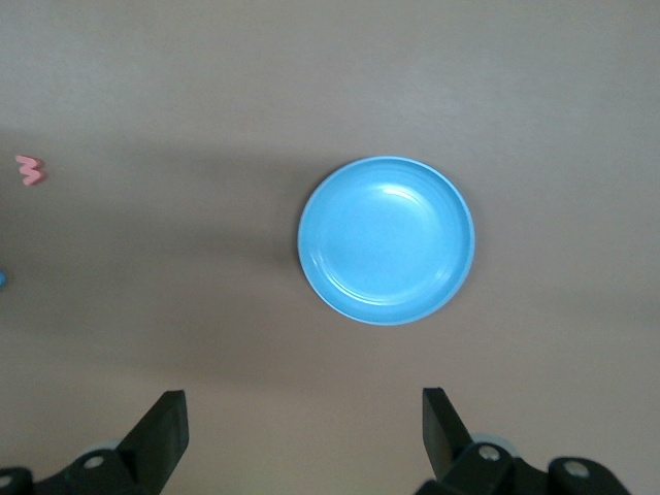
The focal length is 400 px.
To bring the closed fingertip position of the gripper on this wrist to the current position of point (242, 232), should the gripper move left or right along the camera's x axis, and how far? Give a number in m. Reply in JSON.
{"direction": "left", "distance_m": 0.098}

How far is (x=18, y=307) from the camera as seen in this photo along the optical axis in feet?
1.764

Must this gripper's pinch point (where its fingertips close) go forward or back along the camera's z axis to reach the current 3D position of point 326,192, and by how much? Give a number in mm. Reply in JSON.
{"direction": "forward", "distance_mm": 284}

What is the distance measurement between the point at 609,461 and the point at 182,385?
1.926ft

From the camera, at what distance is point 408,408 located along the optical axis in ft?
1.744

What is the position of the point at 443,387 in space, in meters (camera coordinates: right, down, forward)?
(0.146, 0.180, 0.519)

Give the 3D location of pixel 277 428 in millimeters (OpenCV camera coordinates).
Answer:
(-76, 252, 557)

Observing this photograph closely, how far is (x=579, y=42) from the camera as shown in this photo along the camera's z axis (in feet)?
1.319

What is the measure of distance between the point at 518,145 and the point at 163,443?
436 millimetres

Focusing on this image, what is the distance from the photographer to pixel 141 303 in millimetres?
521

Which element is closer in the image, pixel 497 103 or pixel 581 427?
pixel 497 103

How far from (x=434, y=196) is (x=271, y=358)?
0.962ft

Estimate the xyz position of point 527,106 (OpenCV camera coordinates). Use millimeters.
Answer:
(208, -152, 422)

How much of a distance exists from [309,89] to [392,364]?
0.350m

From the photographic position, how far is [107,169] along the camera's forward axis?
476 millimetres

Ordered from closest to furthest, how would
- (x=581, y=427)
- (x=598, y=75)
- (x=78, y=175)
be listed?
(x=598, y=75), (x=78, y=175), (x=581, y=427)

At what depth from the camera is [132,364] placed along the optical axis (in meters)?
0.548

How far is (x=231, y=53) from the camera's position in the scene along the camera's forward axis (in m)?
0.431

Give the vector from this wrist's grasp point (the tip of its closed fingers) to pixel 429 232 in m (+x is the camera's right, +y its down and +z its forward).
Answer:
(0.123, -0.079, 0.298)

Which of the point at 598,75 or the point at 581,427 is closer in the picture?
the point at 598,75

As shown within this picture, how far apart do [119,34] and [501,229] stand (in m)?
0.480

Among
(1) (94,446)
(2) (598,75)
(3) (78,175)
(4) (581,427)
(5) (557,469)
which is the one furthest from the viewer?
(1) (94,446)

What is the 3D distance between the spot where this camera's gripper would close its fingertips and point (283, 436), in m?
0.450

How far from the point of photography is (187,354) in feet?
1.761

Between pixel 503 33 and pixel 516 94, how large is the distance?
0.062 meters

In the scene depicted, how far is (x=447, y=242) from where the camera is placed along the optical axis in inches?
18.18

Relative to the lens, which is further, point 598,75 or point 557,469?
point 598,75
